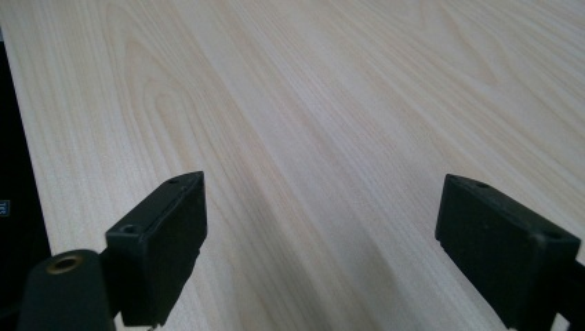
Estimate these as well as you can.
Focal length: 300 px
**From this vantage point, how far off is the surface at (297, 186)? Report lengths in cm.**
Depth: 14.6 cm.

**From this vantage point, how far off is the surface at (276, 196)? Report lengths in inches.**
Close to 5.7 in.

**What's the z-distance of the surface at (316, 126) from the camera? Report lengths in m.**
Its depth is about 0.161 m.

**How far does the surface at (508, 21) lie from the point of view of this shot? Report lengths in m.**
The depth is 0.192 m.

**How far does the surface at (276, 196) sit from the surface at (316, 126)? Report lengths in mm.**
It comes to 45 mm.

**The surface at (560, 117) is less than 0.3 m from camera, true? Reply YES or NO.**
YES.

